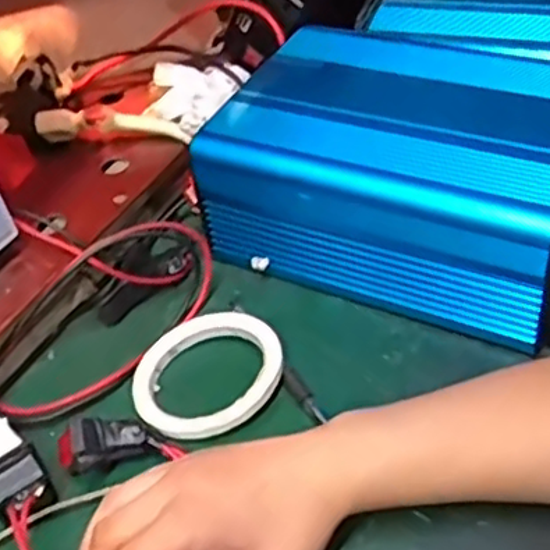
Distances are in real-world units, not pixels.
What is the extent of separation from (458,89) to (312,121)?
105 millimetres

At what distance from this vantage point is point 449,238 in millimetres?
487

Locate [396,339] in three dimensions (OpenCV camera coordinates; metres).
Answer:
(0.083, 0.045, 0.543)

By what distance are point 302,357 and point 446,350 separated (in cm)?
9.8

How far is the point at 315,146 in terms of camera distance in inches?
20.83

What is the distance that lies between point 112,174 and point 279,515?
12.98 inches

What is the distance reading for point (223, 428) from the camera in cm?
50.5

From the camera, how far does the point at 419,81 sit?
0.565 meters

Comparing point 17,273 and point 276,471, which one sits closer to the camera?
point 276,471

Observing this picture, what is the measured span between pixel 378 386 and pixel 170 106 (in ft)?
0.940

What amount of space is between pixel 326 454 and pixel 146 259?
0.241m

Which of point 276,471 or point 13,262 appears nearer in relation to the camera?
point 276,471

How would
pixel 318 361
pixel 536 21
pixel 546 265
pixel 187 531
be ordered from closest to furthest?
pixel 187 531, pixel 546 265, pixel 318 361, pixel 536 21

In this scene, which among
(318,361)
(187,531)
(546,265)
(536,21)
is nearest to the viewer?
(187,531)

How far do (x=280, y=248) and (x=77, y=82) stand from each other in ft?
0.813

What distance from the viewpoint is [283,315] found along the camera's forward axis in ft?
1.861

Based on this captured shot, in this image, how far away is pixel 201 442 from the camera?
1.639ft

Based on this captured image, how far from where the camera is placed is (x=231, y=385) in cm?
55.2

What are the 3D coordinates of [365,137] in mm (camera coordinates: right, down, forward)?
(59, -90, 524)

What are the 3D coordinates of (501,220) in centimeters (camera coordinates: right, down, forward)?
(13.2, -3.1, 46.3)

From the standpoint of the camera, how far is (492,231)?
0.466 meters

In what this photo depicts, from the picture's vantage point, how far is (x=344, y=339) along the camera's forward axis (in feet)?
1.805
